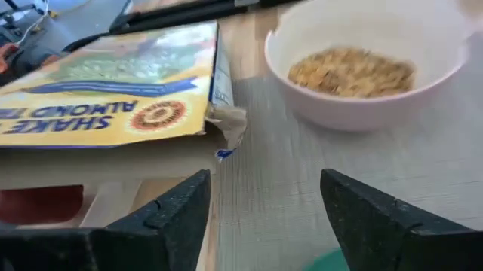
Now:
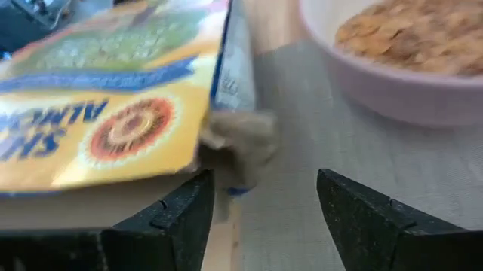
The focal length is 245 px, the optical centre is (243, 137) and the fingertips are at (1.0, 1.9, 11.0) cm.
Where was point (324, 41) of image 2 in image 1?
[281, 74]
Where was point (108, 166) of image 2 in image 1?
[149, 133]
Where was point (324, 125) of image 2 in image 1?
[280, 132]
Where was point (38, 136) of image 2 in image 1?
[93, 118]
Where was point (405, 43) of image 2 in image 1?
[331, 79]
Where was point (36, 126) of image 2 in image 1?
[89, 113]
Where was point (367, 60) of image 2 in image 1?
[308, 89]
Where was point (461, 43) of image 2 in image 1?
[362, 82]
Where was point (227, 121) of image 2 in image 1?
[219, 111]
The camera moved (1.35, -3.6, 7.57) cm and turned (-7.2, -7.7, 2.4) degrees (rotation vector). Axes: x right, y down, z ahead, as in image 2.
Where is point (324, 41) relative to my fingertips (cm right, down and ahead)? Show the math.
Same point in image 1: (281, 74)
Lens distortion: small, but there's too little parallax to triangulate reliably
Depth by eye ≈ 14.3 cm
Right of the camera = (x − centre x) × depth ÷ focal length = (324 − 243) × 14.3 ÷ 245 = 4.7 cm
Down from the camera = (y − centre y) × depth ÷ focal length = (41 − 137) × 14.3 ÷ 245 = -5.6 cm
Offset = (right, down, depth) − fingertips = (4.7, -5.6, 14.3) − (1.0, 1.9, 11.0) = (3.7, -7.5, 3.3) cm
Between the fingers? no
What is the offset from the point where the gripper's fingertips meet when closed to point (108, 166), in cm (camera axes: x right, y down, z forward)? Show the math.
Same point in image 1: (149, 133)
Lens distortion: small
With the camera's turn undone = (149, 133) rotated by (7.2, 7.7, -2.4) degrees = (184, 106)
Parallax in x = 184 − 108 = 76 px
Pixels from centre = 184 − 243 = -59 px
Depth = (focal length × move right − pixels from centre × move ahead) ÷ parallax = (245 × 1.35 − (-59) × 7.57) ÷ 76 = (330.75 − (-446.63)) ÷ 76 = 777.38 ÷ 76 = 10.2 cm
Right of the camera = (x − centre x) × depth ÷ focal length = (108 − 243) × 10.2 ÷ 245 = -5.6 cm
Down from the camera = (y − centre y) × depth ÷ focal length = (166 − 137) × 10.2 ÷ 245 = 1.2 cm
Offset = (right, down, depth) − fingertips = (-5.6, 1.2, 10.2) − (1.0, 1.9, 11.0) = (-6.6, -0.7, -0.8) cm
Between the fingers? no
